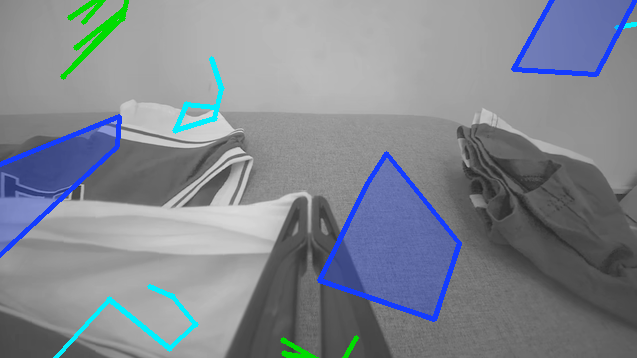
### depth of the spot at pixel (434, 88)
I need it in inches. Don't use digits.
Twenty-one inches.

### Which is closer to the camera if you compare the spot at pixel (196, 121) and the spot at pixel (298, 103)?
The spot at pixel (196, 121).

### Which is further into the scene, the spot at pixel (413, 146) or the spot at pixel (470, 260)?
The spot at pixel (413, 146).

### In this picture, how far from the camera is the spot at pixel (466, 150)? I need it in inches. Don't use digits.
Nine inches.

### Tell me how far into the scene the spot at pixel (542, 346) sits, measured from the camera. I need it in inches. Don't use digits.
Six inches.

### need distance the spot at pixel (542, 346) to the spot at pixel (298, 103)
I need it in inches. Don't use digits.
Twenty-one inches.

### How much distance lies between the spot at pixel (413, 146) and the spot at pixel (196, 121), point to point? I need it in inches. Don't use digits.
Eleven inches.

